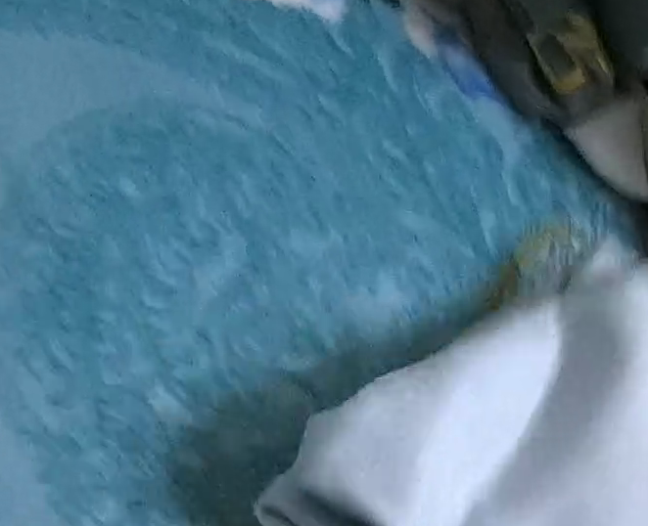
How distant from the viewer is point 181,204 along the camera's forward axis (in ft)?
0.49

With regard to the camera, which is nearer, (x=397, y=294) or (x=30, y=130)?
(x=30, y=130)

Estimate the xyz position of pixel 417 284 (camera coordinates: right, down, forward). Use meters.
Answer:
(0.030, 0.007, 0.190)

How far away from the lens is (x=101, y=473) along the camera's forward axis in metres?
0.12

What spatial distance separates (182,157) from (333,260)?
5.2cm

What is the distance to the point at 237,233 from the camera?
0.16m

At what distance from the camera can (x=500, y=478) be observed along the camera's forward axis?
134 millimetres

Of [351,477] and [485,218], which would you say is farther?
[485,218]

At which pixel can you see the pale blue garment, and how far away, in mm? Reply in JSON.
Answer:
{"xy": [567, 477], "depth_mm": 134}

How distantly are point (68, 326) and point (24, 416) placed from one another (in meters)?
0.02

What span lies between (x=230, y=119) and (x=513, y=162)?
12.8cm

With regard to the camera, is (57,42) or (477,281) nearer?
(57,42)

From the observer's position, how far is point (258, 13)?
178 millimetres

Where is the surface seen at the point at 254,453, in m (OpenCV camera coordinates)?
(-0.018, 0.046, 0.143)

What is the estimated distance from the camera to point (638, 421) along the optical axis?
14.2cm

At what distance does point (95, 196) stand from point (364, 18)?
12.0cm

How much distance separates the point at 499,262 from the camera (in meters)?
0.22

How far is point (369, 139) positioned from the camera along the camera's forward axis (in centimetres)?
19.3
